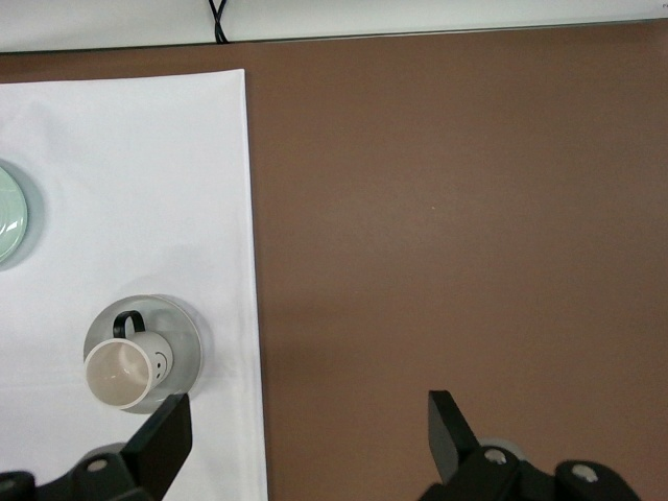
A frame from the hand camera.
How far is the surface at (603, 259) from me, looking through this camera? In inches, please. about 25in
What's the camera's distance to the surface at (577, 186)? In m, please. about 0.63m
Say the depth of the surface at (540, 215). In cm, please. about 63cm
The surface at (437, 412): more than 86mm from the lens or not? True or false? true
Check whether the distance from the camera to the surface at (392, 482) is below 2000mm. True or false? true
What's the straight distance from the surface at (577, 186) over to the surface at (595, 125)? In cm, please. about 10cm
